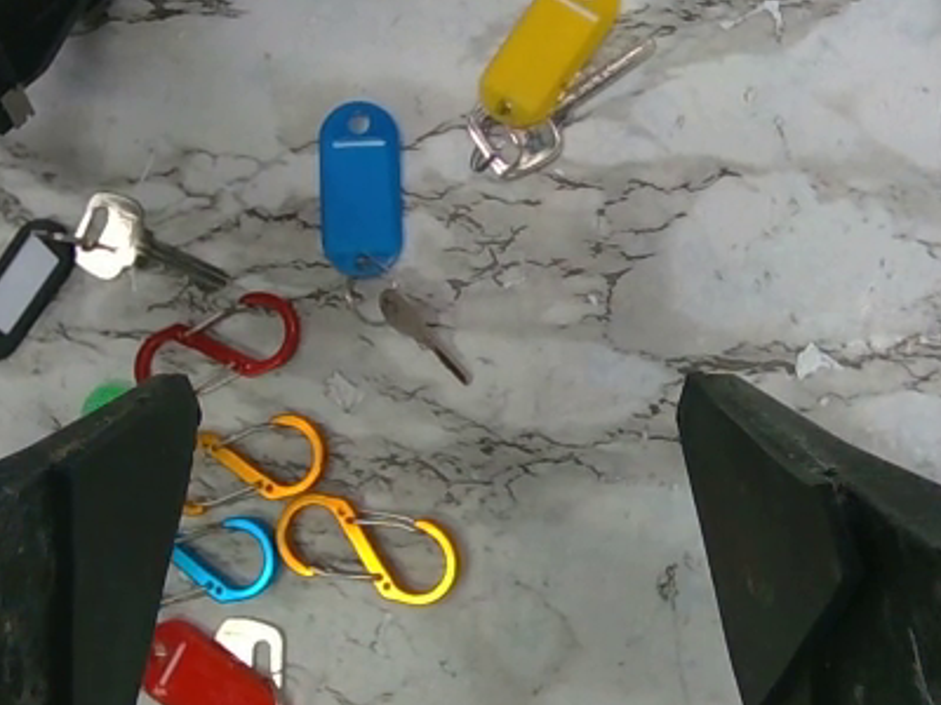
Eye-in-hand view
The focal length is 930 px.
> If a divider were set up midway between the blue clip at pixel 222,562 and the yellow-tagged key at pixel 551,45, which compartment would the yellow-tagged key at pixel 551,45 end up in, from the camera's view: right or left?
right
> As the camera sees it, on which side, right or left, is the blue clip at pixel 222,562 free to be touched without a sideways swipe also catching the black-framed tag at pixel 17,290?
right
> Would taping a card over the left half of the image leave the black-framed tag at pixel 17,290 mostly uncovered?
no
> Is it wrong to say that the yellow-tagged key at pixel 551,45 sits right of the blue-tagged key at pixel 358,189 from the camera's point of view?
no
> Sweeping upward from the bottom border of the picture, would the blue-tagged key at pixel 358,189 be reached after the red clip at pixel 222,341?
yes
